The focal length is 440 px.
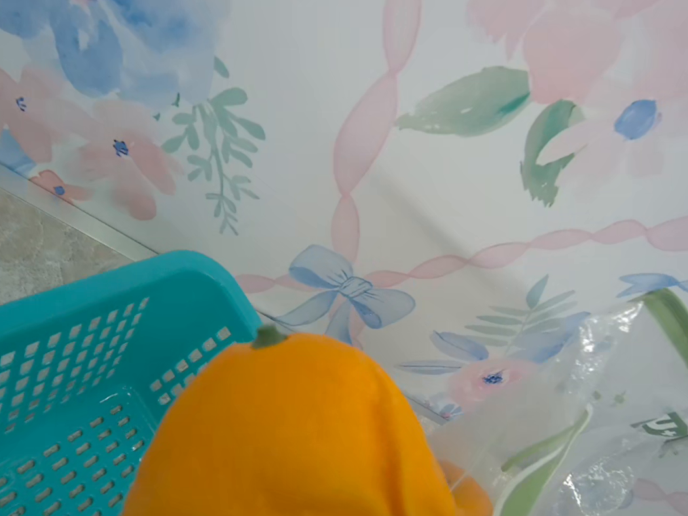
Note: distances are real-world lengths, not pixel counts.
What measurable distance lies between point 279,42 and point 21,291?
22.8 cm

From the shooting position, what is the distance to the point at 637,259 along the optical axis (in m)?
0.441

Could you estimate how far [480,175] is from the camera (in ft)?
1.206

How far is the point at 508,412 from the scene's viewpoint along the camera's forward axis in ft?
0.759

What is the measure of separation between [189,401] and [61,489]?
0.240 meters

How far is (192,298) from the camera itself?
0.867ft

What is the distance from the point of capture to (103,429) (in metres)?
0.265

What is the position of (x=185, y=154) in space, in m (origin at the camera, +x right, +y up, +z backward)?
(-0.123, 0.073, -0.335)

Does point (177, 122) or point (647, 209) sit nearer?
point (177, 122)

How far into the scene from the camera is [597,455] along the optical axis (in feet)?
1.070

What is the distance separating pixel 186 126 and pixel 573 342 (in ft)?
0.913

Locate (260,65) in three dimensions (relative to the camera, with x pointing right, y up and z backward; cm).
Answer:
(-5.6, 11.7, -29.8)

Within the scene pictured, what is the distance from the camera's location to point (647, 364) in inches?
9.69

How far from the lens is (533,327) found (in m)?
0.507

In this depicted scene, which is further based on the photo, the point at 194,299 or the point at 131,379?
the point at 131,379

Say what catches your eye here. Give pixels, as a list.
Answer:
- mango (287, 513)

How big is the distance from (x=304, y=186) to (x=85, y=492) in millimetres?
253

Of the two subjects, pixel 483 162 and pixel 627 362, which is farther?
pixel 483 162
